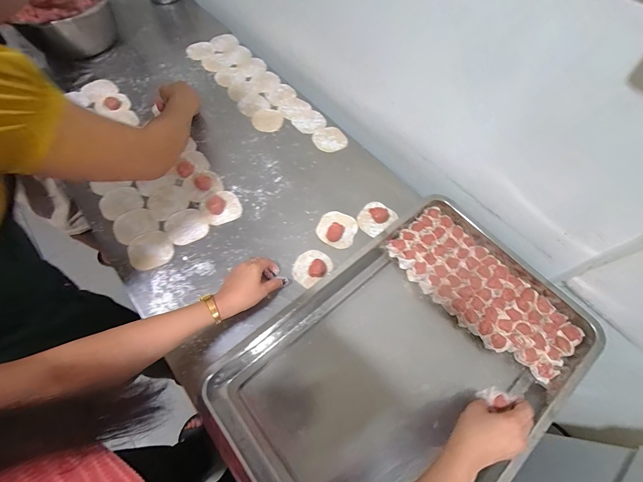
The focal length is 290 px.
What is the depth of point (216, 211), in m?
0.63
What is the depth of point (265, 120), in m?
0.76
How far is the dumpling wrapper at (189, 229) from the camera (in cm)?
61.6
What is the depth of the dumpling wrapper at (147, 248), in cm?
59.0
